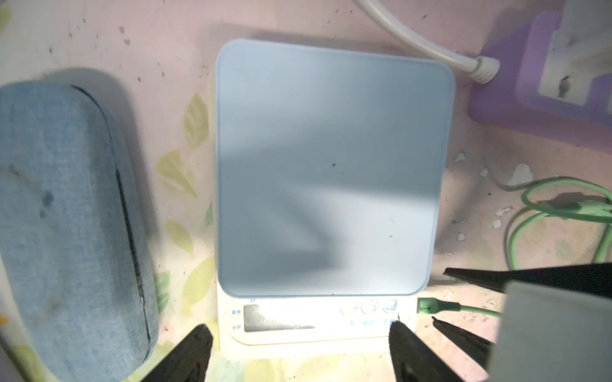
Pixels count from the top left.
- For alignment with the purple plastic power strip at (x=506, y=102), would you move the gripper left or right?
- From what I can see, right.
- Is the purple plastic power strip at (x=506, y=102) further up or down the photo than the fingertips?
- The purple plastic power strip at (x=506, y=102) is further up in the photo.
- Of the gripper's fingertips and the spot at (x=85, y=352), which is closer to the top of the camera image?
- The gripper's fingertips are closer to the top edge than the spot at (x=85, y=352).
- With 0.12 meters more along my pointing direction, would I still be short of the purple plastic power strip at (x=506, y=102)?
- No.
